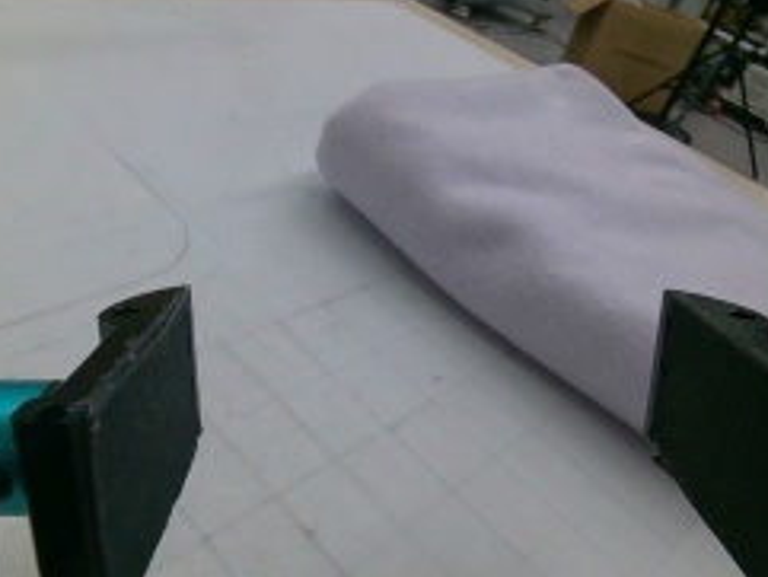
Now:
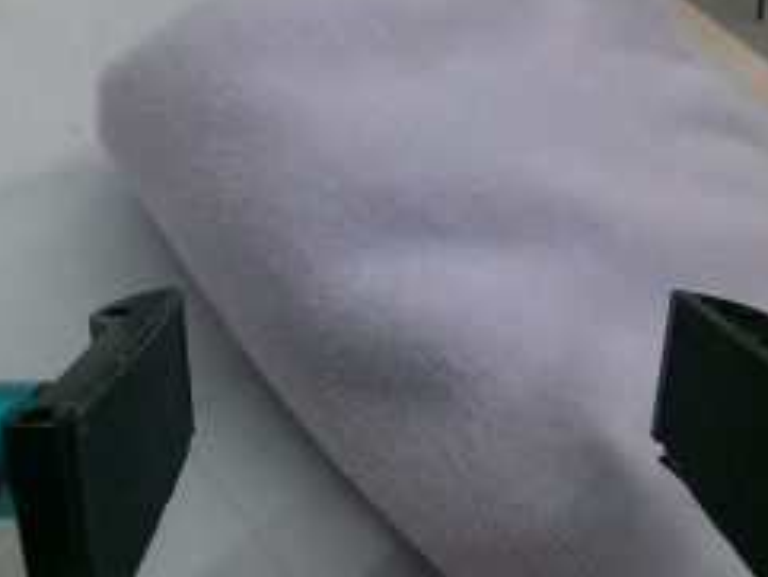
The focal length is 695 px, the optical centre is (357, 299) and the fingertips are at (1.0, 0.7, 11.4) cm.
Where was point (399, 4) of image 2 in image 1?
[465, 94]
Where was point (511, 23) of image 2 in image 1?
[525, 108]
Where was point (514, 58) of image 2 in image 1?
[528, 123]
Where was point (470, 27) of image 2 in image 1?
[502, 107]
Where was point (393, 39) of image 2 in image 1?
[464, 107]
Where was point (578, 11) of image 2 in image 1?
[564, 105]
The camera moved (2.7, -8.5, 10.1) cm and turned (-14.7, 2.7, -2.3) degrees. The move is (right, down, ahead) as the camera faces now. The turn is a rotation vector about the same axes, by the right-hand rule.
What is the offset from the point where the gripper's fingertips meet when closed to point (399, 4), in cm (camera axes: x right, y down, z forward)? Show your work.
In image 1: (465, 94)
Lens distortion: small
Without the rotation = (465, 94) rotated by (14.7, -2.7, 2.3) degrees = (455, -114)
Parallax in y = -114 - 4 = -118 px
Pixels from centre = -114 - 299 = -413 px
Depth = (focal length * move down - pixels from centre * move ahead) / parallax = (695 * (-8.5) - (-413) * 10.1) / (-118) = (-5907.5 - (-4171.3)) / (-118) = -1736.2 / (-118) = 14.7 cm
Right of the camera = (x - centre x) * depth / focal length = (399 - 357) * 14.7 / 695 = 0.9 cm
Down from the camera = (y - centre y) * depth / focal length = (4 - 299) * 14.7 / 695 = -6.2 cm
From the fingertips = (right, down, depth) - fingertips = (0.9, -6.2, 14.7) - (1.0, 0.7, 11.4) = (-0.1, -6.9, 3.3) cm
Between the fingers? no
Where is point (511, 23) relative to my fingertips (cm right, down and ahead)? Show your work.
In image 1: (525, 108)
Lens distortion: small
Without the rotation = (525, 108) rotated by (14.7, -2.7, 2.3) degrees = (519, -92)
Parallax in y = -92 - 23 = -115 px
Pixels from centre = -92 - 299 = -391 px
Depth = (focal length * move down - pixels from centre * move ahead) / parallax = (695 * (-8.5) - (-391) * 10.1) / (-115) = (-5907.5 - (-3949.1)) / (-115) = -1958.4 / (-115) = 17.0 cm
Right of the camera = (x - centre x) * depth / focal length = (511 - 357) * 17.0 / 695 = 3.8 cm
Down from the camera = (y - centre y) * depth / focal length = (23 - 299) * 17.0 / 695 = -6.8 cm
From the fingertips = (right, down, depth) - fingertips = (3.8, -6.8, 17.0) - (1.0, 0.7, 11.4) = (2.8, -7.5, 5.6) cm
Between the fingers? no
